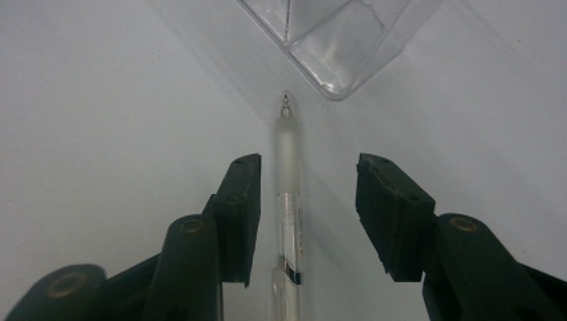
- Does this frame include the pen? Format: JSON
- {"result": true}
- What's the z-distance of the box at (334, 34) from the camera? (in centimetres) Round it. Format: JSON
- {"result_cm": 16}
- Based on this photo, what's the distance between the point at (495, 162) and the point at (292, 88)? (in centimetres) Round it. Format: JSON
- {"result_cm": 12}
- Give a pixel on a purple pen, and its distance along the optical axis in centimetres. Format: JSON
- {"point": null, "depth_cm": null}
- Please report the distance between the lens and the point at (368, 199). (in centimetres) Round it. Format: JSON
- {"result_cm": 9}
